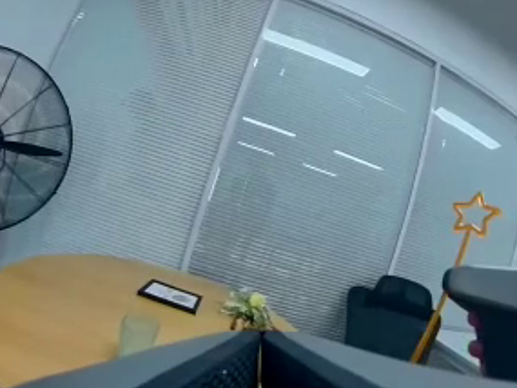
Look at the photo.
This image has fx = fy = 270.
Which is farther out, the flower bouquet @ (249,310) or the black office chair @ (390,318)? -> the black office chair
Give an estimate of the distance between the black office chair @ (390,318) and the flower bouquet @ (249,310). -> 81.6 cm
